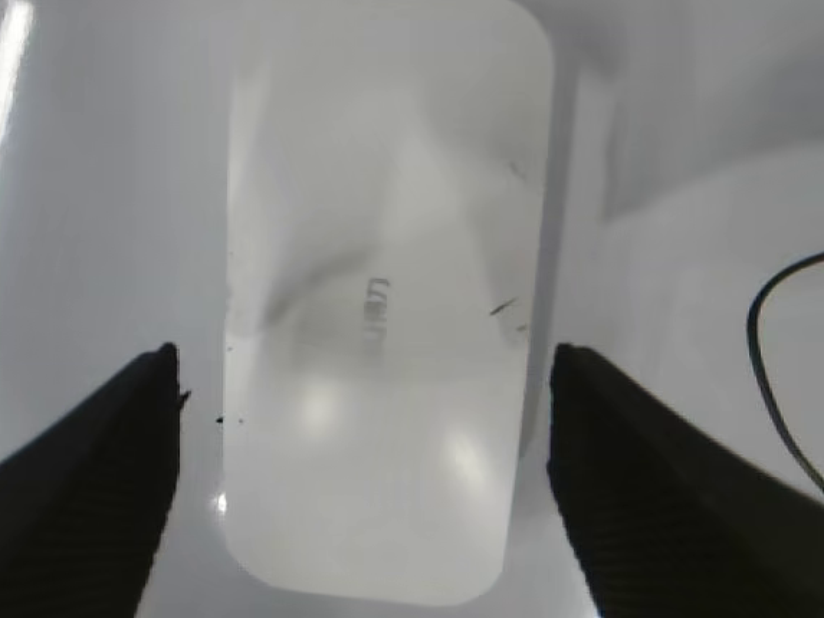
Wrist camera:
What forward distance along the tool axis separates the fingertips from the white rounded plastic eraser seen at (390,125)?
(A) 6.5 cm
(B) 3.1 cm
B
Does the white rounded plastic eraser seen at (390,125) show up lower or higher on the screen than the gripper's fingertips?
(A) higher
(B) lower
A
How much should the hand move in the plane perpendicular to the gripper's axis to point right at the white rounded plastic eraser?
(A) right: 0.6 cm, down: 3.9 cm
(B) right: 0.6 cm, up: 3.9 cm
B
